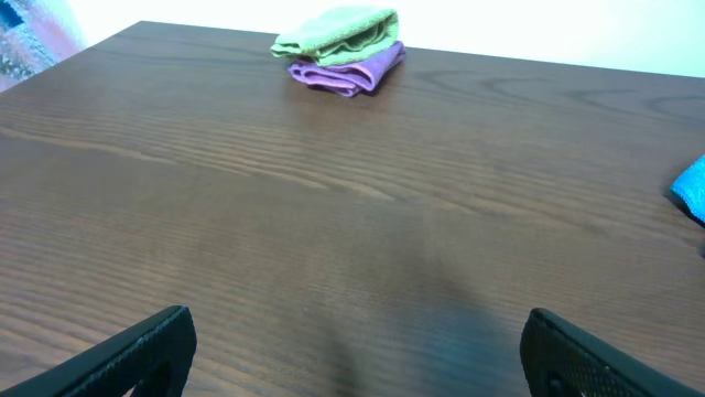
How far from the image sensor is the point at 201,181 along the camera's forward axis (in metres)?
0.341

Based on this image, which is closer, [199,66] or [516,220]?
[516,220]

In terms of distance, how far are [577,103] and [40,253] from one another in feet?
1.922

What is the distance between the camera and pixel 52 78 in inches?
19.08

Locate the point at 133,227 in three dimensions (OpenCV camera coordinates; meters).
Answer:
(-0.186, 0.024, 0.299)

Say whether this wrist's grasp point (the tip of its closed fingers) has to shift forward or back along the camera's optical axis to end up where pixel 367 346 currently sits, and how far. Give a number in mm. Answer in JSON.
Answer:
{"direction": "forward", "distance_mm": 135}

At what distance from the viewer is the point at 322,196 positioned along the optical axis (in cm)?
32.8

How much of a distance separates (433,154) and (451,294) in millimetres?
163

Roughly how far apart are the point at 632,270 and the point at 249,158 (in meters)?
0.350

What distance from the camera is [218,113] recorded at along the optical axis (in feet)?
1.400

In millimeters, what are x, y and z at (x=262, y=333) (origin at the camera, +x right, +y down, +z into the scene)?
(-61, 88, 235)

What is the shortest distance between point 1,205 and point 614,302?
0.509 metres

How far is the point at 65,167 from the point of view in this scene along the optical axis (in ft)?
1.159

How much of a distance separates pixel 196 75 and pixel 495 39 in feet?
1.477

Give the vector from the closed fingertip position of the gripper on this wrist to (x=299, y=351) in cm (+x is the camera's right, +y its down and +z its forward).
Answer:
(-3.5, 6.3, 13.2)

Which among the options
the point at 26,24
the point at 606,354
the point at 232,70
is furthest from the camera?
the point at 26,24

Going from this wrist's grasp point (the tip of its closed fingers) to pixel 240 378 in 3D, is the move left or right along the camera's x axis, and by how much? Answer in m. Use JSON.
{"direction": "left", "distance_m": 0.068}

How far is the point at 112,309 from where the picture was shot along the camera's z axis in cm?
24.6

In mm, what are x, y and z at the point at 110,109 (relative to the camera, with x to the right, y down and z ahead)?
(-297, -109, 430)

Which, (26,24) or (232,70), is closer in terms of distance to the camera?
(232,70)

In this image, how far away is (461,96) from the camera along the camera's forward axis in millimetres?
461

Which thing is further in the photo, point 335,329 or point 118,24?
point 118,24

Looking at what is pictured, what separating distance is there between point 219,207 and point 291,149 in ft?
0.331

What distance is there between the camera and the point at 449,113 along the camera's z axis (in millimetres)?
432

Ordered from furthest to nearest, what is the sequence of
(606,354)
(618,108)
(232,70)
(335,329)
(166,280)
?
(232,70), (618,108), (166,280), (335,329), (606,354)

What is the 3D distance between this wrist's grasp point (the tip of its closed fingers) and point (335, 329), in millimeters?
153

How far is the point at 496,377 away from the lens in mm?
217
